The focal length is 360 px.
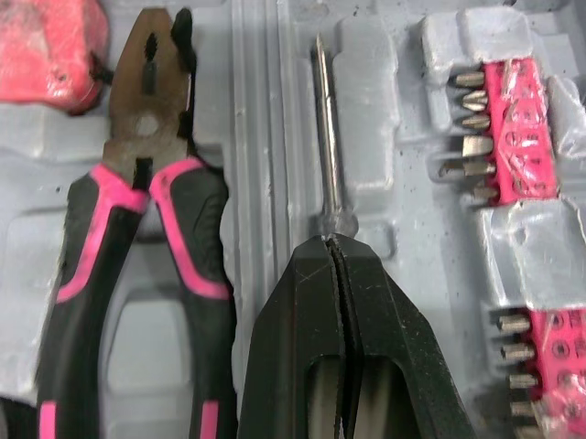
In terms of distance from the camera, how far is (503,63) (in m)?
0.12

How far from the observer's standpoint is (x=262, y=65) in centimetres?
11.8

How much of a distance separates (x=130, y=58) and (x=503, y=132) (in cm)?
12.4

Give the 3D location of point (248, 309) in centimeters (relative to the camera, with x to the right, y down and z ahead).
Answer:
(-1.3, 2.6, 10.1)

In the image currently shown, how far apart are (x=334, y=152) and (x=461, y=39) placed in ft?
0.19

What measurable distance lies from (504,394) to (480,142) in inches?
3.01

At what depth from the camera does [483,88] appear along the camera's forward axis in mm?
118

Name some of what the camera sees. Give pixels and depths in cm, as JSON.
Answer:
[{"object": "thin screwdriver", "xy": [327, 138], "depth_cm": 11.5}]

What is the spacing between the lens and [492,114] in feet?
0.37

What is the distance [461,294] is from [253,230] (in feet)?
0.22

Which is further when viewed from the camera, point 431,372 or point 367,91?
point 367,91

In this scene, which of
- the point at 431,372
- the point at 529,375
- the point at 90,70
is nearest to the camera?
the point at 431,372

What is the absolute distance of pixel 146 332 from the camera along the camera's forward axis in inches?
4.25

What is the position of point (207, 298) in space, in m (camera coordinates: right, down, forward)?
(-0.025, 0.023, 0.103)

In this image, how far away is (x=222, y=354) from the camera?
3.99 inches

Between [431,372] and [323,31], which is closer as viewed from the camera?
[431,372]

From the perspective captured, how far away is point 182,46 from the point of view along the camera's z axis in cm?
11.6

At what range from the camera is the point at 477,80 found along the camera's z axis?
0.12 m
